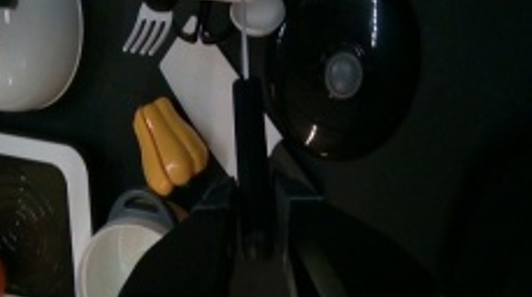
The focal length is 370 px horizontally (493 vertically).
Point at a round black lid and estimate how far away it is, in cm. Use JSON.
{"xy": [338, 63], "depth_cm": 25.2}
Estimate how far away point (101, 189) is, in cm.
34.1
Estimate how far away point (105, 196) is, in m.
0.342
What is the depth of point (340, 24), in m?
0.253
